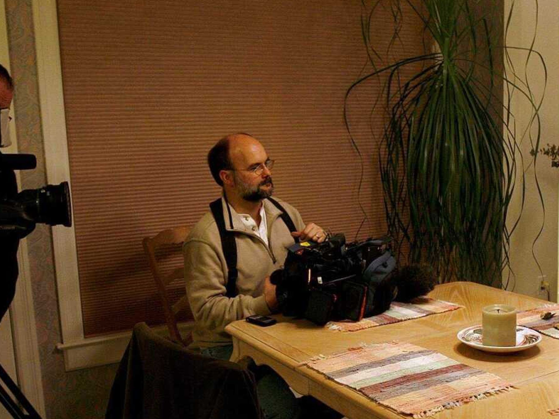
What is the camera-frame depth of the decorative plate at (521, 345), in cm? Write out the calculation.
Edges: (457, 338), (541, 339)
Real span across the line of sight ≈ 22.7 cm
Span in pixels = √((541 − 457)² + (339 − 338)²) = 84 px
Focal length ≈ 730 px
Distance from the camera = focal length × real span / span in pixels = 730 × 22.7 / 84 = 197.3 cm
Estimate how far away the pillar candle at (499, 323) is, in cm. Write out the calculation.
Edges: (499, 304), (499, 347)
Real span across the line of sight ≈ 10.9 cm
Span in pixels = 347 − 304 = 43 px
Distance from the camera = focal length × real span / span in pixels = 730 × 10.9 / 43 = 185.0 cm
